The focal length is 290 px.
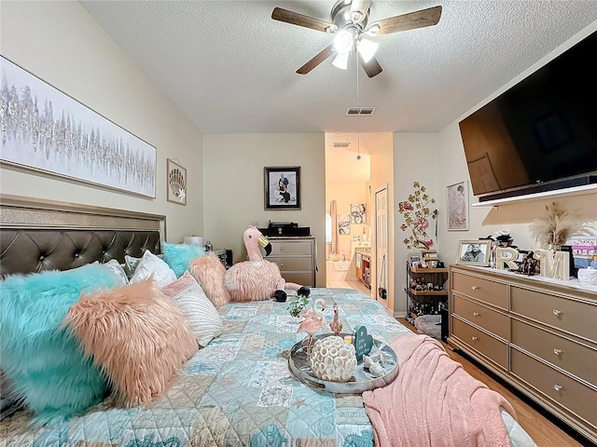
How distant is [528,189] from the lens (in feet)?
7.63

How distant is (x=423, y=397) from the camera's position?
2.95ft

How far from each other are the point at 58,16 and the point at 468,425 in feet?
8.34

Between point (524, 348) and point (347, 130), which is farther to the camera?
point (347, 130)

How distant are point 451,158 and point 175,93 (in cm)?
335

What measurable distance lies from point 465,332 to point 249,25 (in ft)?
10.4

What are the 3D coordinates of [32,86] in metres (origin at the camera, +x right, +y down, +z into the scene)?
(-1.25, -0.65, 1.34)

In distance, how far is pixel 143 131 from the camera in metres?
2.39

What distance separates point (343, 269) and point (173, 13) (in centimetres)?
657

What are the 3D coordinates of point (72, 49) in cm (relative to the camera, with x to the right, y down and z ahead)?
(-128, -99, 162)

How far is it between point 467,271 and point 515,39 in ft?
6.21

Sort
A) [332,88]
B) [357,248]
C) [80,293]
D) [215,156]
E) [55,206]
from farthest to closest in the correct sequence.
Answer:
[357,248]
[215,156]
[332,88]
[55,206]
[80,293]

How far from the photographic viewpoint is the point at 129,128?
218 cm

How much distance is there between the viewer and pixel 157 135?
265cm

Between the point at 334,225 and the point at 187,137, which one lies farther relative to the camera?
the point at 334,225

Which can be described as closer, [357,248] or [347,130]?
[347,130]

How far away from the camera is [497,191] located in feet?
8.83

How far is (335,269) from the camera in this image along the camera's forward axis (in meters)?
7.52

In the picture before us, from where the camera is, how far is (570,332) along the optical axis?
1.71 metres

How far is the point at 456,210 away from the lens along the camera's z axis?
361cm

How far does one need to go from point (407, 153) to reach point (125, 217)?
3.59m

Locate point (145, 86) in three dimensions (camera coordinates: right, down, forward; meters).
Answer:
(-1.30, -1.17, 2.42)

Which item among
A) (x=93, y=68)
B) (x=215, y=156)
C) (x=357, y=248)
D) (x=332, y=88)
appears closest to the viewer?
(x=93, y=68)
